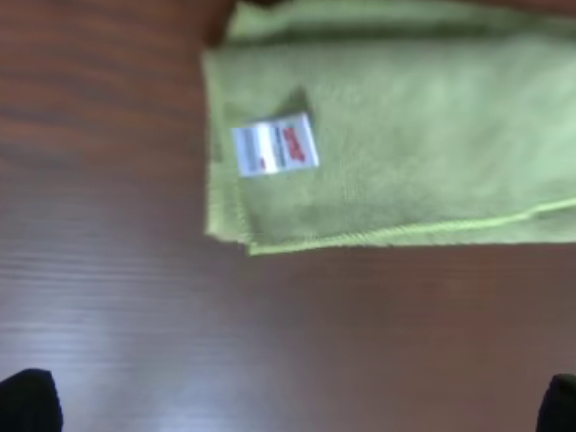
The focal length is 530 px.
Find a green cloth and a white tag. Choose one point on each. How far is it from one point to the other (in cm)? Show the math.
Green cloth: at (518, 125), depth ≈ 25.6 cm
White tag: at (274, 141), depth ≈ 22.2 cm
Gap in the image plane ≈ 11.9 cm
Depth gap = 25.6 - 22.2 = 3.4 cm
Distance = √(gap in the image plane² + depth gap²) = √(11.9² + 3.4²) = 12.4 cm
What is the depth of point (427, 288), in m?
0.273
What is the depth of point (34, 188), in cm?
23.3
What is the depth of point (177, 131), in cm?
23.9
